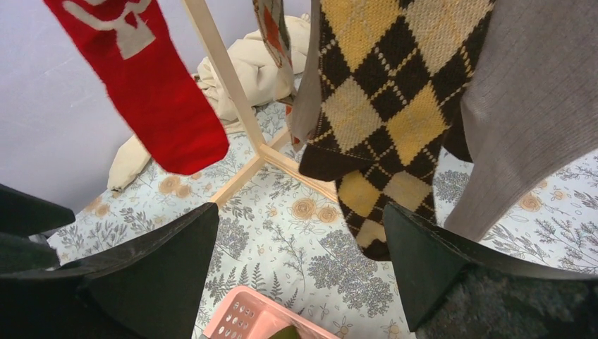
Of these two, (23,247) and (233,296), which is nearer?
(23,247)

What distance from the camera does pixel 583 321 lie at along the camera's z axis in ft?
0.158

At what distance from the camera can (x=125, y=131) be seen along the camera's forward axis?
2.140ft

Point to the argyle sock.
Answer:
[381,106]

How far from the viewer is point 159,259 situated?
9.0 cm

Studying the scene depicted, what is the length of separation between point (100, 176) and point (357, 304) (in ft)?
1.944

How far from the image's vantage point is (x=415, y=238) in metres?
0.109

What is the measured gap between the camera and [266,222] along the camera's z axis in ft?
1.620

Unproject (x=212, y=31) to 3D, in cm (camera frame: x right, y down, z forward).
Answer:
(-11.1, -17.5, 37.6)

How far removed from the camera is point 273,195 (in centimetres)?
52.3

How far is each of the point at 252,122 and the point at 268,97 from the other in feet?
0.534

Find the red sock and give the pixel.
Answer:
(148, 106)

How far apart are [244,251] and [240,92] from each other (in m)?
0.240

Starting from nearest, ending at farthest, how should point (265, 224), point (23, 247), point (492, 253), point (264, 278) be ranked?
point (492, 253)
point (23, 247)
point (264, 278)
point (265, 224)

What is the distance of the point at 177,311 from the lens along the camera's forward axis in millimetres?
103

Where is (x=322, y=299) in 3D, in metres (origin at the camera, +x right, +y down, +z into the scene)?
(0.028, 0.168, 0.407)

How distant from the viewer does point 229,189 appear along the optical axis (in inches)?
20.73

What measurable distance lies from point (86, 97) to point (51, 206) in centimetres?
40.2

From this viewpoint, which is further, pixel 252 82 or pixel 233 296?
pixel 252 82
